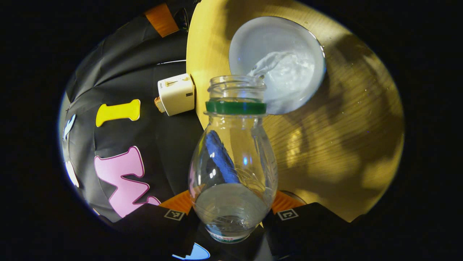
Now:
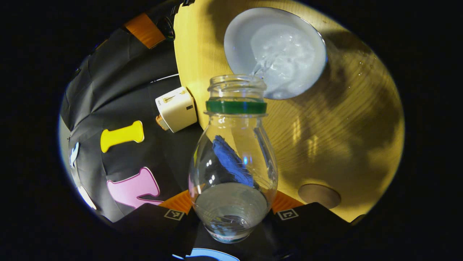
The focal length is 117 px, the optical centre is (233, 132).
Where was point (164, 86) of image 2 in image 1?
[169, 69]
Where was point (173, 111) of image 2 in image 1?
[173, 96]
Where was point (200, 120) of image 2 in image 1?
[197, 108]
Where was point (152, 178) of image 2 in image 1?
[140, 158]
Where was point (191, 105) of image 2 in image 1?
[192, 92]
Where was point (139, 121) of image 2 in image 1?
[138, 100]
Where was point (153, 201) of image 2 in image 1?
[137, 182]
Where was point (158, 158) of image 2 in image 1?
[148, 139]
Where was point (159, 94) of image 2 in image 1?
[163, 76]
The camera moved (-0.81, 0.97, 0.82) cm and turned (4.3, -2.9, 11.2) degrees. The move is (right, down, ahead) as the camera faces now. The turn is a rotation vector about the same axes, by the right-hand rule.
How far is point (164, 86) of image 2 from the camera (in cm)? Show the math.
Same point in image 1: (169, 69)
Lens distortion: too large to triangulate
Depth by eye ≈ 67.3 cm
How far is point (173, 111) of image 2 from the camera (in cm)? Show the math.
Same point in image 1: (173, 96)
Lens distortion: too large to triangulate
Depth by eye ≈ 44.7 cm
